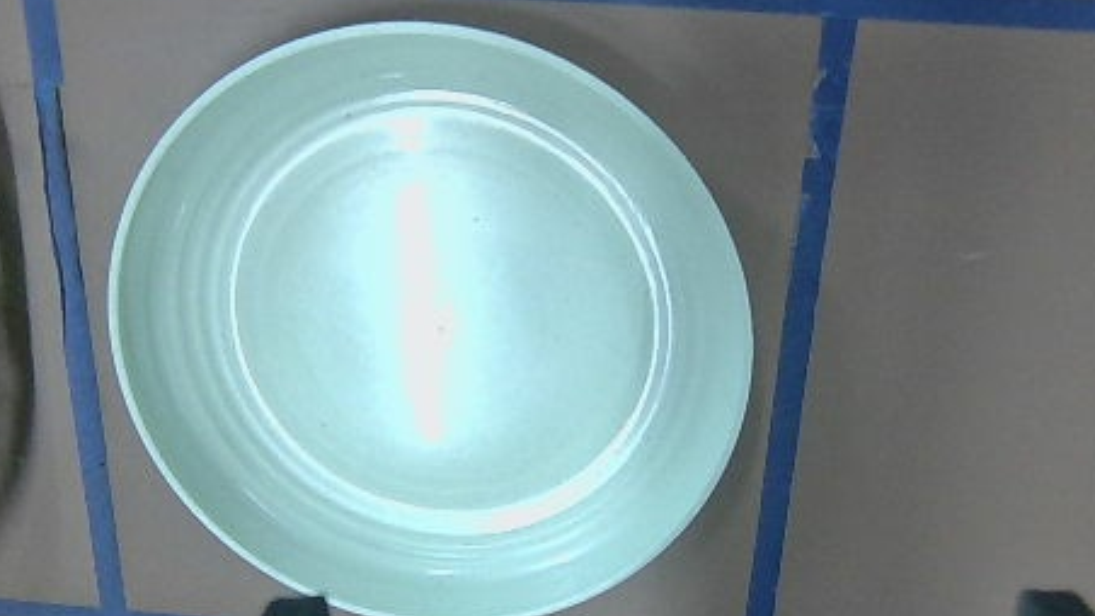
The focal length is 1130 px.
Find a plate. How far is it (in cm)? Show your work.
Pixel: (432, 318)
Edges: (112, 323), (749, 323)
Apparent span = 749 - 112 = 637 px
Real span ≈ 19.6 cm
Distance from the camera = focal length * real span / apparent span = 1130 * 19.6 / 637 = 34.8 cm
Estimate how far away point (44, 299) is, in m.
0.38
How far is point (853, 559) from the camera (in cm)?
39.3
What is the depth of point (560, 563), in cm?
38.0
